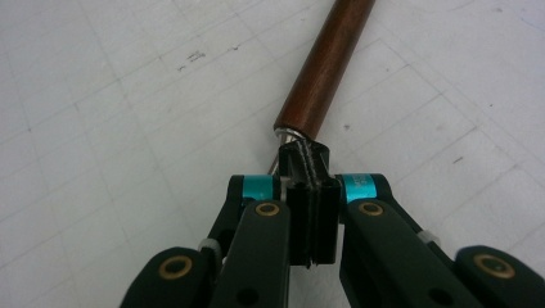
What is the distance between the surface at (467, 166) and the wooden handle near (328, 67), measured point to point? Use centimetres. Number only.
6.5

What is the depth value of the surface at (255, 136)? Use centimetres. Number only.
12.0

